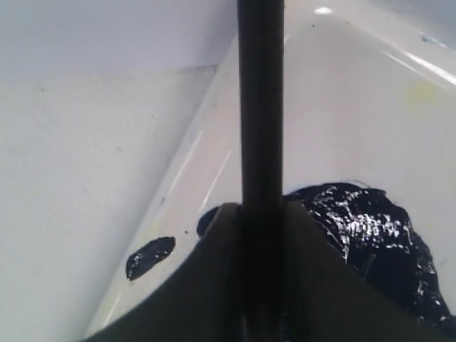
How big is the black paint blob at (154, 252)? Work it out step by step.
Real size: about 2.6 cm
Edge pixels: (126, 272), (174, 238)
Size in pixels = sqrt((174 - 126)^2 + (272 - 238)^2) = 59 px
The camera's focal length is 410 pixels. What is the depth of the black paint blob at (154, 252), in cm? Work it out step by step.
Distance from the camera = focal length * real size / size in pixels = 410 * 2.6 / 59 = 18.1 cm
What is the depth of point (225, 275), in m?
0.08
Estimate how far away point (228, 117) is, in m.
0.17
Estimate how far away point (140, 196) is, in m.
0.18
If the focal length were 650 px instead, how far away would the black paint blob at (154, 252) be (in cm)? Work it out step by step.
Distance from the camera = focal length * real size / size in pixels = 650 * 2.6 / 59 = 28.6 cm
